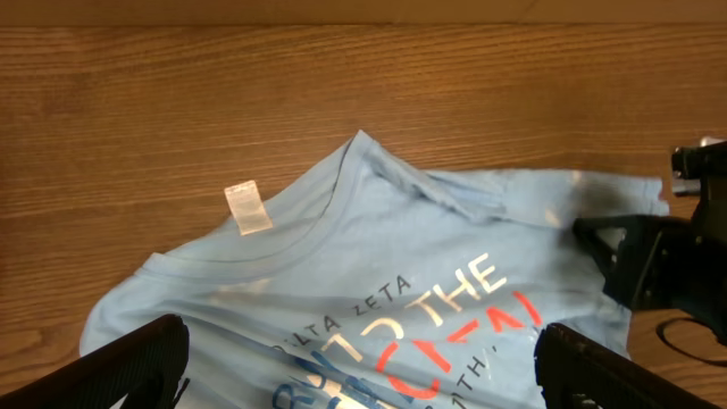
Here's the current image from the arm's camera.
How far is the small white rectangular label from the end effector fingertips?
[A] 16.6 centimetres
[B] 10.9 centimetres
[C] 7.1 centimetres
[D] 25.3 centimetres
D
Does the fabric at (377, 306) lie left or right of the jaws?
[A] right
[B] left
A
I want to know how far the fabric is from the camera.
[A] 75.8 centimetres
[B] 20.7 centimetres
[C] 49.2 centimetres
[D] 31.9 centimetres
D
